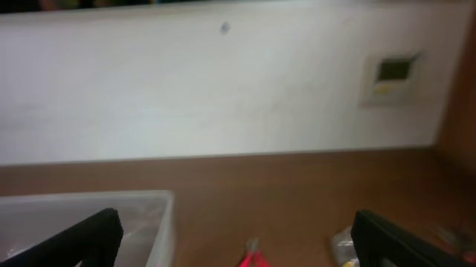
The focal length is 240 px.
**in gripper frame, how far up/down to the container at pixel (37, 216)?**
Down: 21.5 centimetres

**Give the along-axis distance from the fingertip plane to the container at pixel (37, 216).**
22.3 centimetres

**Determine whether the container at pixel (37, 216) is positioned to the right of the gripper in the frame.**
No

